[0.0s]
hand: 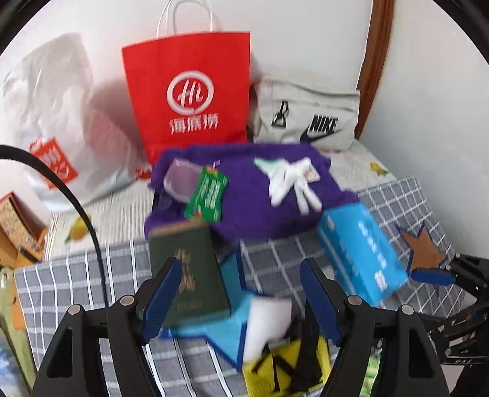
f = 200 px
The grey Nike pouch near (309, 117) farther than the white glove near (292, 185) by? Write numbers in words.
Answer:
eight centimetres
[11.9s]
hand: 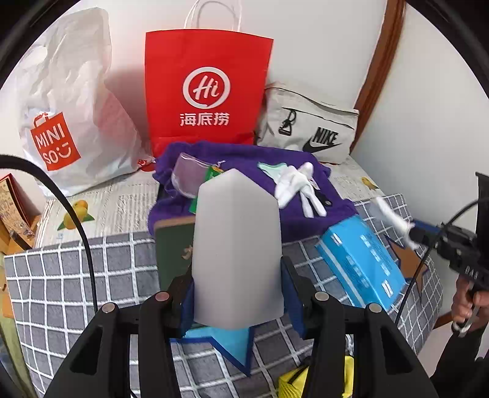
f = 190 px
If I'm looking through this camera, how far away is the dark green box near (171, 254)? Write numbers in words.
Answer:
eighteen centimetres
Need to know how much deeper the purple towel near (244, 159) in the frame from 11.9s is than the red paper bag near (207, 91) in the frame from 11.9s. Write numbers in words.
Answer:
eleven centimetres
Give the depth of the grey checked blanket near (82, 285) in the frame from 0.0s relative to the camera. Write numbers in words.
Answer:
twenty-one centimetres
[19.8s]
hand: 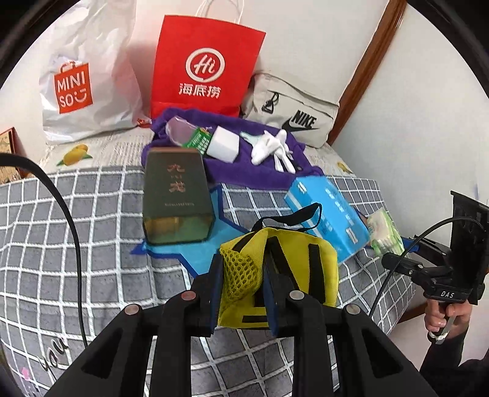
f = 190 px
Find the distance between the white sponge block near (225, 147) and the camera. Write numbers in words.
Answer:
thirty-one centimetres
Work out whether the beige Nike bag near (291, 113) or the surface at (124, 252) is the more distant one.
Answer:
the beige Nike bag near (291, 113)
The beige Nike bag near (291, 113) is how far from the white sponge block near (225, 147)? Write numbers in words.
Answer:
twenty-seven centimetres
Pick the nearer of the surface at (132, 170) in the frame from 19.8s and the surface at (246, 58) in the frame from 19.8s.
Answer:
the surface at (132, 170) in the frame from 19.8s
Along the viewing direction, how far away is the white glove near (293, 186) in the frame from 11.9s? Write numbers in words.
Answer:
thirty-one centimetres
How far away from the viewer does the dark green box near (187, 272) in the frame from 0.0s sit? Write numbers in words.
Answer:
twenty centimetres
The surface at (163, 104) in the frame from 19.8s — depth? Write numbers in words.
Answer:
thirty-six centimetres
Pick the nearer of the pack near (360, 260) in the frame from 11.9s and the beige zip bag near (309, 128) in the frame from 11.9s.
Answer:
the pack
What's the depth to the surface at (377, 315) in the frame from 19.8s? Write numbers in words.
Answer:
twenty-two centimetres
